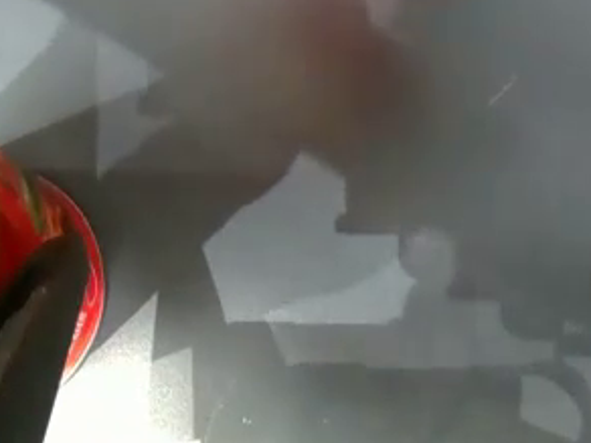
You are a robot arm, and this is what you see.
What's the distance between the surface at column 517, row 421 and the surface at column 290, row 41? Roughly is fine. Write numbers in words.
Thirteen centimetres.

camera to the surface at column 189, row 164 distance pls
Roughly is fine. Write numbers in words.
Twenty centimetres.

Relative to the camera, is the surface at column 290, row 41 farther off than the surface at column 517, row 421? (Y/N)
Y.

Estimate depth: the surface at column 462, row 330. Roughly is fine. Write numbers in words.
Nineteen centimetres.

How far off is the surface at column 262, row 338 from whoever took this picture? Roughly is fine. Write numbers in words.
Nineteen centimetres.

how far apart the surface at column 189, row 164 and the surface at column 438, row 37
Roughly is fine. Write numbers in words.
Nine centimetres.

